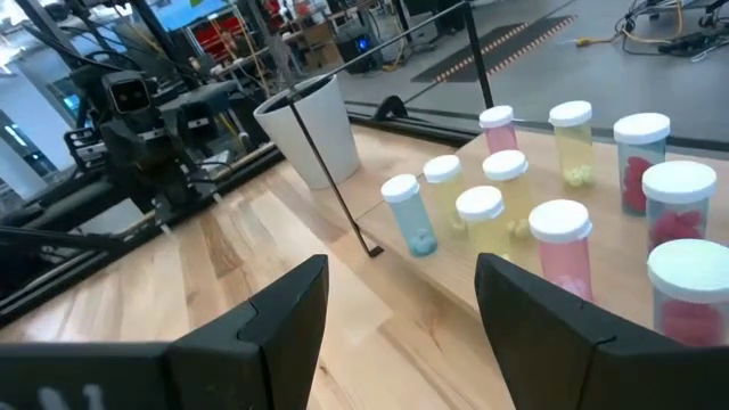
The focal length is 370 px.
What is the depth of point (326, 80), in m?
0.575
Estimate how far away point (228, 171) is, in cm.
76.0
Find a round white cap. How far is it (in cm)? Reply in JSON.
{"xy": [560, 223], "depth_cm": 18.0}
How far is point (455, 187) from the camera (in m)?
0.266
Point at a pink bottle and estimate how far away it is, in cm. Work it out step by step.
Pixel: (497, 117)
Edge pixels: (484, 131), (513, 127)
Size in the image = √((513 - 484)² + (131 - 127)²) = 29 px
True size ≈ 2.3 cm
Distance from the camera = focal length × true size / size in the image = 370 × 2.3 / 29 = 29.3 cm
